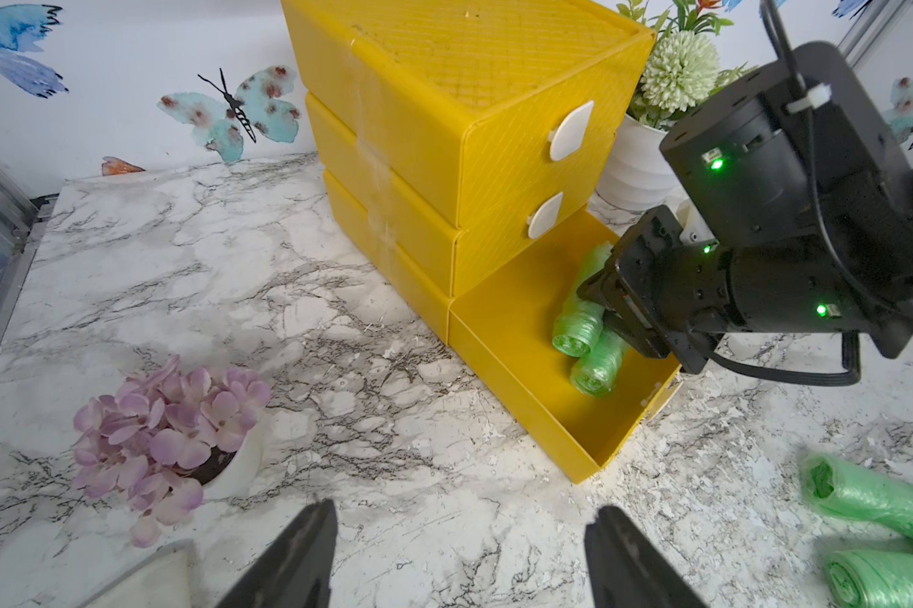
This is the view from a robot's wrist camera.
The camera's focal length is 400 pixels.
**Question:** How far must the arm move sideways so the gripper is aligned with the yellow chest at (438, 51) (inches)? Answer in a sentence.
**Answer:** The side offset from the fingertips to the yellow chest at (438, 51) works out to 0.5 inches to the left.

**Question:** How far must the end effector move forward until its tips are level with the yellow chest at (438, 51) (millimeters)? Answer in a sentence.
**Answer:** The along-axis distance from the fingertips to the yellow chest at (438, 51) works out to 226 millimeters.

